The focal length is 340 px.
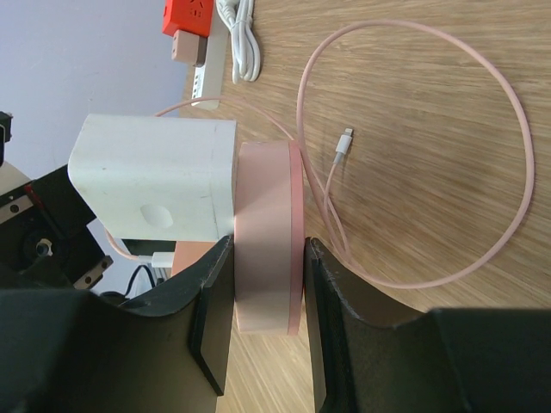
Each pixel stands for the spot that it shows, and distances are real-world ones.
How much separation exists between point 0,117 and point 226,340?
23.5 centimetres

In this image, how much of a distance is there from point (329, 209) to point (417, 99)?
0.107 metres

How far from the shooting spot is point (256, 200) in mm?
133

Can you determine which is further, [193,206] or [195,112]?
[195,112]

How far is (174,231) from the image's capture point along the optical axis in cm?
14.4

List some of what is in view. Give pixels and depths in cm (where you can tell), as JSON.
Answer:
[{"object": "thin pink charging cable", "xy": [342, 141]}, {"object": "pink disc", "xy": [267, 240], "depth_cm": 13.1}, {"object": "white plug", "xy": [155, 176], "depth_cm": 11.5}]

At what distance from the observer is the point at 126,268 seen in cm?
89.4

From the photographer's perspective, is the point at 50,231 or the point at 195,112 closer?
the point at 50,231

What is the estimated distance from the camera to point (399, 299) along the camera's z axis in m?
0.213

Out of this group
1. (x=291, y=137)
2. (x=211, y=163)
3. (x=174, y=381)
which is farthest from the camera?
(x=291, y=137)

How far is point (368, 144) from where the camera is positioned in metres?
0.249

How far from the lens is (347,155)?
267mm

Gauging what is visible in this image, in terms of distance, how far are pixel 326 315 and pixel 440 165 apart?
143 mm

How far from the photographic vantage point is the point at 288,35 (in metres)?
0.361

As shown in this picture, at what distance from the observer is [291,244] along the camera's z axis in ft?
0.429

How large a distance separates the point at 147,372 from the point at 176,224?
0.092m

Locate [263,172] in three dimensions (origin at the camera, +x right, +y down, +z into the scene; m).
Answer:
(-0.006, -0.014, 0.137)

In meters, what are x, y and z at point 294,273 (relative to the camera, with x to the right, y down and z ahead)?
(0.007, 0.027, 0.134)
